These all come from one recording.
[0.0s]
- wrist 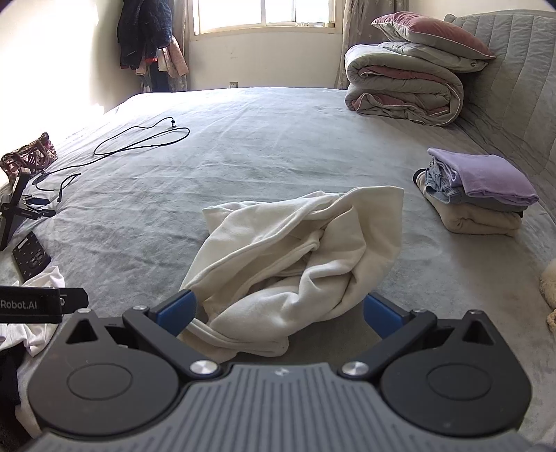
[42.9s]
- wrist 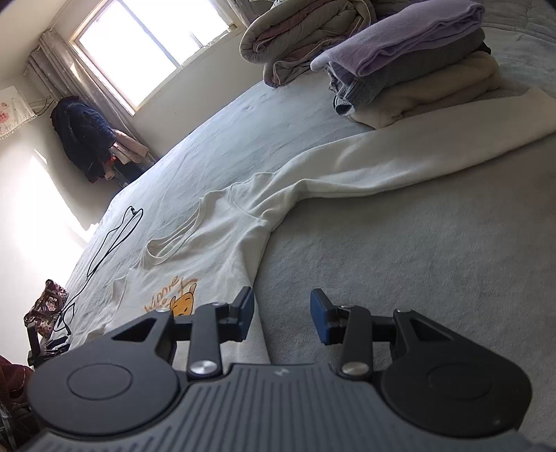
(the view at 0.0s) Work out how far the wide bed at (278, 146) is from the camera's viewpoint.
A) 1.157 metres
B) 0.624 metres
B) 0.624 metres
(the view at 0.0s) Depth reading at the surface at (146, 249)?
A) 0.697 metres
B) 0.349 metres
B) 0.349 metres
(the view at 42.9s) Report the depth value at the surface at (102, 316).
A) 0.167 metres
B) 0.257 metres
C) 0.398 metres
C) 0.398 metres
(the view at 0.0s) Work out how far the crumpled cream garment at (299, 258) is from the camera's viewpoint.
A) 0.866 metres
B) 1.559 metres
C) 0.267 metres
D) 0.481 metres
C) 0.267 metres
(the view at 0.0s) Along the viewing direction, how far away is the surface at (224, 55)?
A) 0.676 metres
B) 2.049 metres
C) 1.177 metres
B) 2.049 metres
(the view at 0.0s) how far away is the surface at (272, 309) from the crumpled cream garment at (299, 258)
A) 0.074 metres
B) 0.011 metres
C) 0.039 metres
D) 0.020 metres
A) 0.074 metres
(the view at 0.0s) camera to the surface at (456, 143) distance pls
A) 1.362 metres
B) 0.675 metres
B) 0.675 metres
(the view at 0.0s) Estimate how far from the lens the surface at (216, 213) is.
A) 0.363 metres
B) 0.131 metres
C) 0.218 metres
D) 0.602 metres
A) 0.363 metres
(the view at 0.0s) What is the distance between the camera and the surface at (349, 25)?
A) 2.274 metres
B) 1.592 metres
B) 1.592 metres
